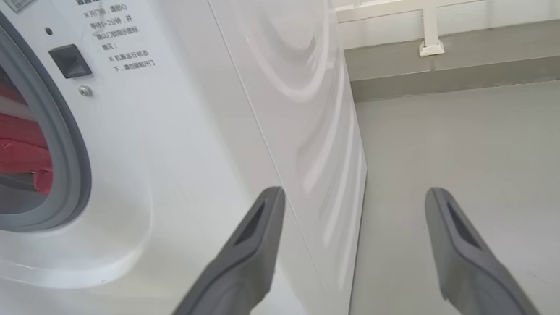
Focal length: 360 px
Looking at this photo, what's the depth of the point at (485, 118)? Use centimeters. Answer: 84.1 cm
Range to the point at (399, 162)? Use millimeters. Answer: 805 mm
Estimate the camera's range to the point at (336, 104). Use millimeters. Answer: 575 mm
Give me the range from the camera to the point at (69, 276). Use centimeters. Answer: 46.7 cm
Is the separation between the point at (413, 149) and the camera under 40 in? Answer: yes
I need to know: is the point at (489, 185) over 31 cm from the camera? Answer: yes
